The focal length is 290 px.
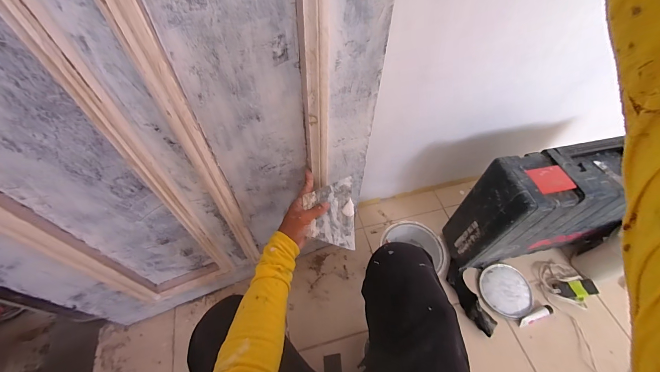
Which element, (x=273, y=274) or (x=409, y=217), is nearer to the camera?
(x=273, y=274)

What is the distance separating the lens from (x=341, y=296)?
870 millimetres

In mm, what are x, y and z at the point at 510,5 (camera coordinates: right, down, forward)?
(362, -361, 572)

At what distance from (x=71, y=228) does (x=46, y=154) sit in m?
0.166

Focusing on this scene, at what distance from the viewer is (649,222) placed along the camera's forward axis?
0.178 metres

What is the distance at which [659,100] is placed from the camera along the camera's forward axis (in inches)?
7.26

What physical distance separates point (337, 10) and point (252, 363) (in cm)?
48.7

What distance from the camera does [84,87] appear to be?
0.300m

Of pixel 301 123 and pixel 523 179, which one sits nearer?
pixel 301 123

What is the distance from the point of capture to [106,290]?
2.045 feet

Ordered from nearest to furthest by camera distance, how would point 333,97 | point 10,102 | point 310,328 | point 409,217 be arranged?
point 10,102
point 333,97
point 310,328
point 409,217

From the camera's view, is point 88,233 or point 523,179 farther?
point 523,179

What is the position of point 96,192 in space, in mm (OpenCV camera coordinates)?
(-364, 10, 445)

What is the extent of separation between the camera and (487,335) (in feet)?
2.671

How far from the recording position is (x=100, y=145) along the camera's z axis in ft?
1.281

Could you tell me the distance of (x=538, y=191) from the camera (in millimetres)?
604

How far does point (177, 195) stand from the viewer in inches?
19.00

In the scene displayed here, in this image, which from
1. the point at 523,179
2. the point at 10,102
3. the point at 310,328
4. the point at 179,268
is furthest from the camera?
the point at 310,328

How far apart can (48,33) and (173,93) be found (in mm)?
111

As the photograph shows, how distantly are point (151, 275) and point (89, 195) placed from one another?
1.073ft

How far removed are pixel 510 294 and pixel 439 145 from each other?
505 millimetres

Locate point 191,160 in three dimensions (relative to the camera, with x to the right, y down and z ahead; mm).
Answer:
(-210, -39, 434)

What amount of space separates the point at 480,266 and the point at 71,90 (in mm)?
1053
